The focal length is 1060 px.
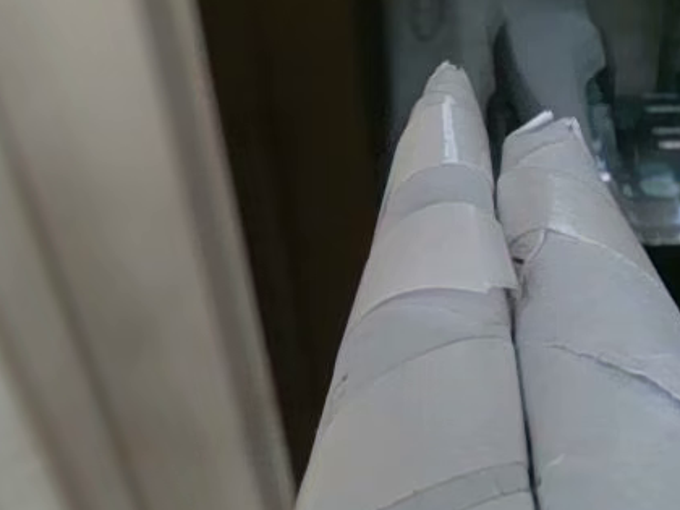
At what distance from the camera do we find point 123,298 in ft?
2.238

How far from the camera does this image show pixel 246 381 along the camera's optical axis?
0.839 metres

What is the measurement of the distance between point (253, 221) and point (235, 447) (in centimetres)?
18.0

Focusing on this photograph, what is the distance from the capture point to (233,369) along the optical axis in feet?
2.484

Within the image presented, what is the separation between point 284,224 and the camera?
0.753m

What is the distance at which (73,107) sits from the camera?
574 mm

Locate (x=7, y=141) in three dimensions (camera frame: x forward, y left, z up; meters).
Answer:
(0.596, 0.183, 0.062)

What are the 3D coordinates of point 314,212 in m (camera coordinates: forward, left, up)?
(0.743, 0.014, 0.028)

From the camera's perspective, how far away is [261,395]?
89.0 centimetres

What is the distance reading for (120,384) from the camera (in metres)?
0.747

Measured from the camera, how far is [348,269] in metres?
0.788

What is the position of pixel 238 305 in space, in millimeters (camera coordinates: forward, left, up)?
(794, 72, -40)

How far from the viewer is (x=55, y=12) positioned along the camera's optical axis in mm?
534
